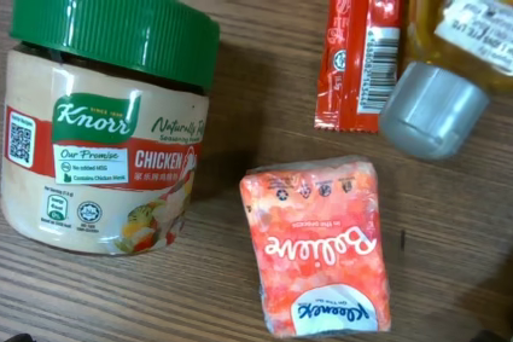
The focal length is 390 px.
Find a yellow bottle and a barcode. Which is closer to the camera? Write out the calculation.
Yellow bottle: at (494, 46), depth ≈ 12.1 cm
Barcode: at (380, 50), depth ≈ 15.5 cm
Depths: 12.1 < 15.5
Closer to the camera: yellow bottle
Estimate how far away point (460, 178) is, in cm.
17.2
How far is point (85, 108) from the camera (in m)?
0.112
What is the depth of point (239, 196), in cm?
18.4
